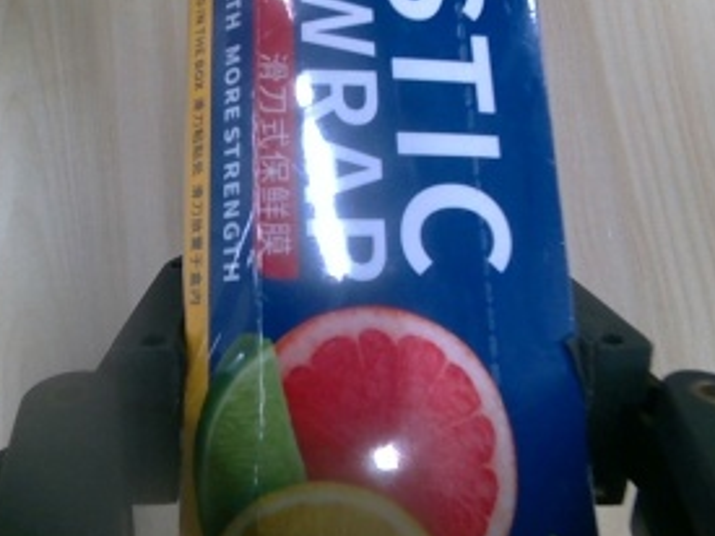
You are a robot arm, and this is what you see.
Prompt: For the log: distance between the point at 425,170 and the point at 289,110, in cm?
Response: 1.6 cm

Prompt: how far is it the point at 222,516 to the point at 492,9
Measure in cm.
Response: 6.5 cm

Prompt: What's the distance to the point at 451,277 from the camera position, in cm?
Response: 6.5 cm

Prompt: So how far away from us is the point at 425,170 in this picture, in cm?
Response: 6.3 cm

Prompt: Please determine how far apart the point at 443,253 and the point at 391,524 are. Measure in cm.
Response: 3.0 cm

Prompt: The point at 492,9 is how far from the camera, in cm?
Response: 6.7 cm

Prompt: what depth is the point at 289,110 at
Measure in cm.
Response: 6.1 cm

